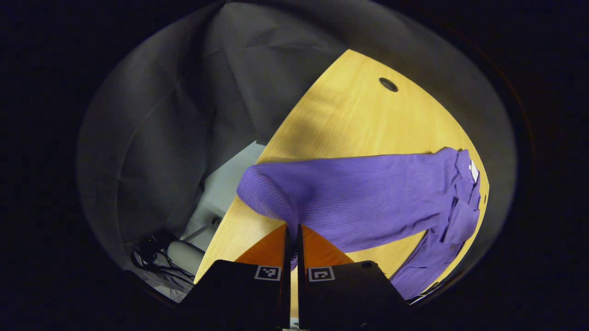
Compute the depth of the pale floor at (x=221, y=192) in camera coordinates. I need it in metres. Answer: The range from the camera to the pale floor at (x=221, y=192) is 0.745m.
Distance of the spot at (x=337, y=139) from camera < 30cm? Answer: Yes.
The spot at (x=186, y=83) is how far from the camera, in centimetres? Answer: The spot at (x=186, y=83) lies at roughly 33.6cm from the camera.
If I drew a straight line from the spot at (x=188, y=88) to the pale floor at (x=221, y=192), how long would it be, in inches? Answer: The spot at (x=188, y=88) and the pale floor at (x=221, y=192) are 24.7in apart.
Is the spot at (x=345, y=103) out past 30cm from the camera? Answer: No.
